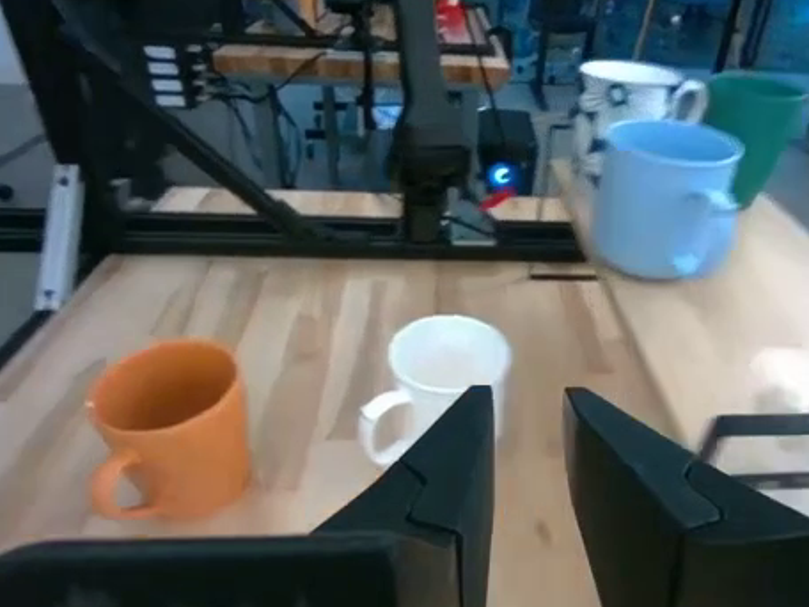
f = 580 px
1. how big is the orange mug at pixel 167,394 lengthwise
4.5 inches.
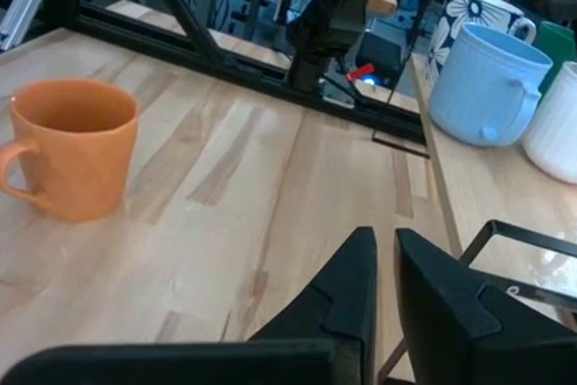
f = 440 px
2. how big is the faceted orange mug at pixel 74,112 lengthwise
4.5 inches.
